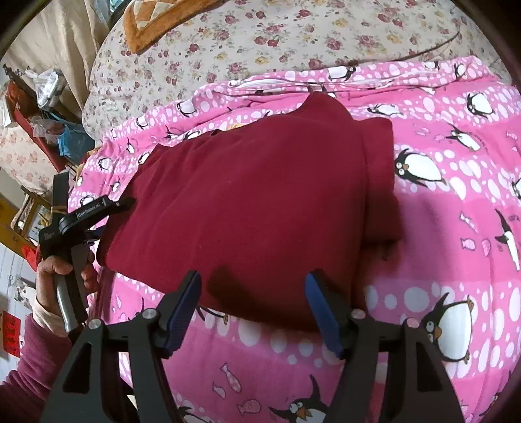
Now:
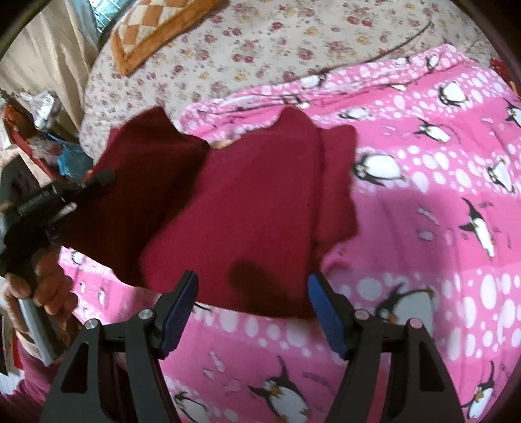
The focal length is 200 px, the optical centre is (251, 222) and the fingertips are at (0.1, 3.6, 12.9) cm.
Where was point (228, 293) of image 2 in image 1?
[244, 299]
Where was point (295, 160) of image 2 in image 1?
[325, 150]
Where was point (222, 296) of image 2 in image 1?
[238, 302]
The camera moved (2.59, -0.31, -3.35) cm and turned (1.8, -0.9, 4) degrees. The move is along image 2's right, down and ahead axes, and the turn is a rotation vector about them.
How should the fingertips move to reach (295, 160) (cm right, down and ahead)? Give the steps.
Same point in image 1: (325, 150)
Lens distortion: too large to triangulate
Depth ≈ 17.8 cm
Right of the camera ≈ 4.1 cm
Down from the camera ≈ -5.8 cm
From the fingertips = (right, down, depth) − fingertips = (4.1, -5.8, 17.8) − (0.1, 3.6, 12.9) = (4.0, -9.4, 4.9) cm
Would the fingertips close on that exact spot? no
